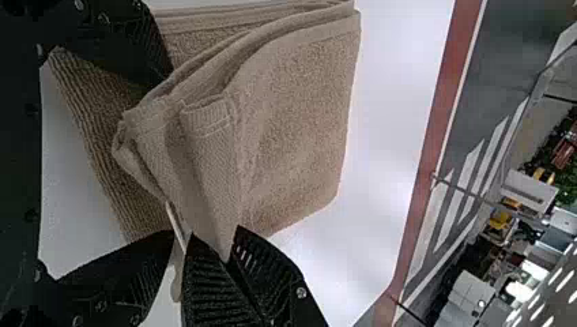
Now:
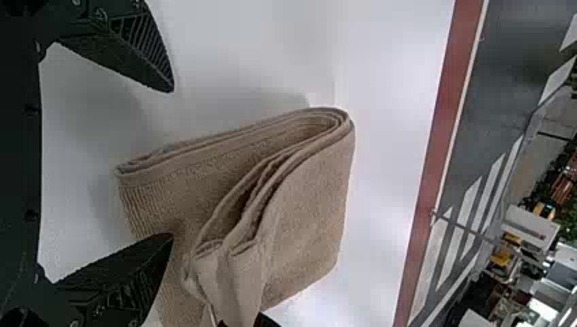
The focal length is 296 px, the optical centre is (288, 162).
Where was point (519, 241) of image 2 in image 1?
[516, 206]
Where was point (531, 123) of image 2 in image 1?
[538, 84]
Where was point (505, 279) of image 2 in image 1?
[501, 242]
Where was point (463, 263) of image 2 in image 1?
[461, 226]
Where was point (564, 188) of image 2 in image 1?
[564, 153]
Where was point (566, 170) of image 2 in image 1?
[569, 135]
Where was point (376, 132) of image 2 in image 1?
[384, 41]
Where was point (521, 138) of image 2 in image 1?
[527, 99]
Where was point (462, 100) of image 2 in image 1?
[468, 57]
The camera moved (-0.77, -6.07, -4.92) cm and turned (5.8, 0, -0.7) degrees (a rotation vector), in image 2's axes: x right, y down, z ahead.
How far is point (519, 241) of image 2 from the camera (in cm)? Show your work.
Match in image 1: (516, 206)
Lens distortion: small
Without the rotation = (516, 206) rotated by (-5.8, 0, 0.7) degrees = (520, 240)
Parallax in x = 520 − 519 = 1 px, too small to triangulate
Estimated depth ≈ 647.2 cm
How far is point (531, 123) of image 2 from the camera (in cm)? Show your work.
Match in image 1: (538, 84)
Lens distortion: small
Without the rotation = (538, 84) rotated by (-5.8, 0, 0.7) degrees = (534, 118)
Parallax in y = 118 − 123 = -5 px, too small to triangulate
Estimated depth ≈ 514.7 cm
